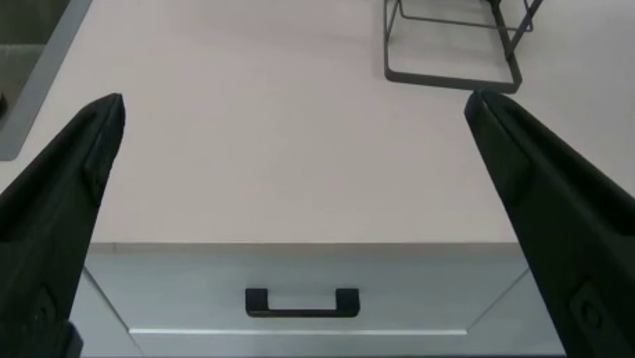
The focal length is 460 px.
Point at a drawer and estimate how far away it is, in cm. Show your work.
Location: (429, 286)
Edge pixels: (104, 291), (503, 291)
Size in the image = 503 - 104 = 399 px
True size ~ 35.8 cm
Distance = focal length * true size / size in the image = 460 * 35.8 / 399 = 41.3 cm
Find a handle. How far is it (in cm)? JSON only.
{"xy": [345, 310], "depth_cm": 41.4}
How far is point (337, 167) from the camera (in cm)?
35.2
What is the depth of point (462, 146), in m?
0.37
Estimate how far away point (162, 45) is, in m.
0.45
